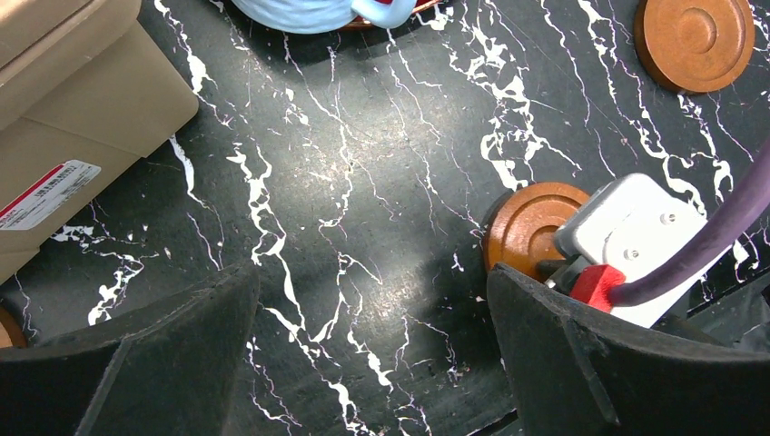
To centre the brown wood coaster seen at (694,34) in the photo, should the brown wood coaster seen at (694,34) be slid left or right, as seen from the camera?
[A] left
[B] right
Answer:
A
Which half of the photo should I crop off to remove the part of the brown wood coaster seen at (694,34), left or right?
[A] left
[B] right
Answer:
B
